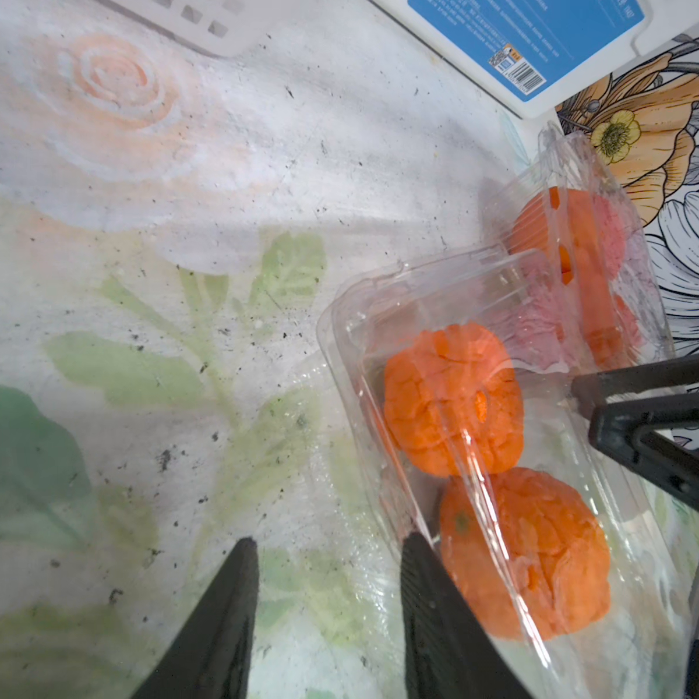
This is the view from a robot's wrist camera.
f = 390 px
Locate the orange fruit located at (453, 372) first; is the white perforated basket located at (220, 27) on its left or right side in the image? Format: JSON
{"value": "left"}
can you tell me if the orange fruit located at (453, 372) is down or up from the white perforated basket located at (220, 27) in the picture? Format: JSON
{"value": "down"}
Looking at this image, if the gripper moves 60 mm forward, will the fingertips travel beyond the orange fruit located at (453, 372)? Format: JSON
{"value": false}
